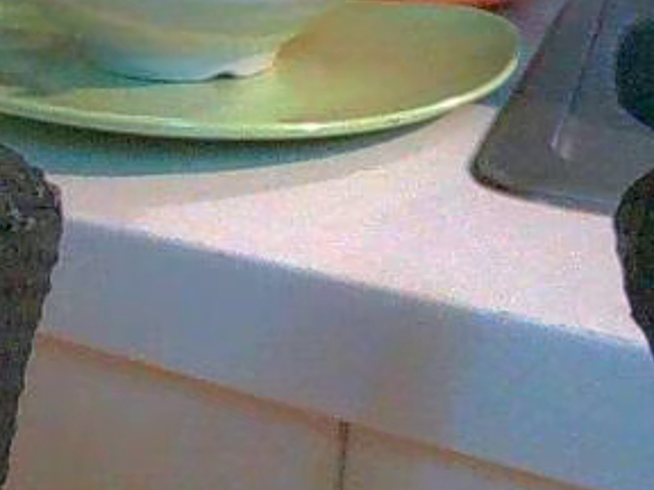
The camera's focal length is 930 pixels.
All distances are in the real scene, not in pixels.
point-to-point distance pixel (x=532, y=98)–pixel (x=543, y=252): 127 mm
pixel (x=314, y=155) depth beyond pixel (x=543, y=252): 45 mm
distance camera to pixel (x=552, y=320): 188 mm
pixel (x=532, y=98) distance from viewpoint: 328 mm
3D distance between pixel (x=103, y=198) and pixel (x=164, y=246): 28 mm
